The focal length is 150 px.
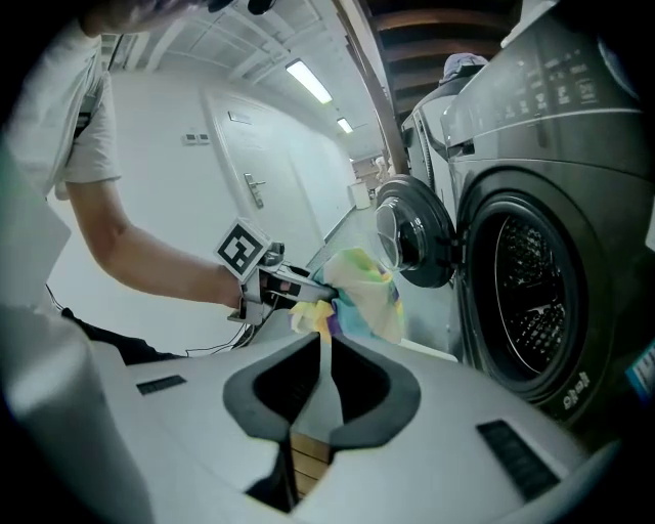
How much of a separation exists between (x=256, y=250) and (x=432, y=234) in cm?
49.0

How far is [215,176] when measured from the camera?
931mm

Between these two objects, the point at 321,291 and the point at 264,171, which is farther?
the point at 264,171

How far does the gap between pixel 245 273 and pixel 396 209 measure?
52.8cm

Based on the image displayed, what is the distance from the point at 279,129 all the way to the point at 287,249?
169.4 cm

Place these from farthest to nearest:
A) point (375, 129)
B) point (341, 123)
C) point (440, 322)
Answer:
point (375, 129), point (341, 123), point (440, 322)

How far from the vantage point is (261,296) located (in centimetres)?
21.6

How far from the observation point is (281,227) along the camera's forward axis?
156.8 centimetres

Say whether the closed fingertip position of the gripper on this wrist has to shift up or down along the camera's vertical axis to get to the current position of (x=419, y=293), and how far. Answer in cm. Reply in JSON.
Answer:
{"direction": "down", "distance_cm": 16.1}

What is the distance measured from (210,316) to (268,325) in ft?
1.466

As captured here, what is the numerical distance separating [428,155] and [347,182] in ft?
13.452

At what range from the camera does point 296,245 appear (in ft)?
5.735

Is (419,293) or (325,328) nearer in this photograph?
(325,328)

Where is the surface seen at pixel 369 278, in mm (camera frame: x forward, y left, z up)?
(219, -61, -27)

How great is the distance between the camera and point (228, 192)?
1.040 m

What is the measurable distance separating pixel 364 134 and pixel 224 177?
487.3 cm

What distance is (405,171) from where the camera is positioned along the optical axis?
4.668 feet

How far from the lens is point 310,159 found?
93.56 inches

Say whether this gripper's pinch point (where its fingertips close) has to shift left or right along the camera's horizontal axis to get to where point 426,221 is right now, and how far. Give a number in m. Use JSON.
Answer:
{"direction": "right", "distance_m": 0.317}

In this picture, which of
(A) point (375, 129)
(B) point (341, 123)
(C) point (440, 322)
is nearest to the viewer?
(C) point (440, 322)

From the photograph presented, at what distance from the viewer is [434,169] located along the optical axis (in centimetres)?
61.5

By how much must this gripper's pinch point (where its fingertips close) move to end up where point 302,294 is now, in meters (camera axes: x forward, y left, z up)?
(0.115, 0.030, 0.003)

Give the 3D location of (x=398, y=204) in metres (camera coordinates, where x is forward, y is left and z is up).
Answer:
(0.516, -0.258, 0.205)

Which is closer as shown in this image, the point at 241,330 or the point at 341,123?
the point at 241,330

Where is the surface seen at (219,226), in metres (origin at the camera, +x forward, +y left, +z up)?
(0.959, 0.771, 0.240)

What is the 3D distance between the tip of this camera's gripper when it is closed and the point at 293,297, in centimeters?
12.3

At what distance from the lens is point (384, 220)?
600 mm
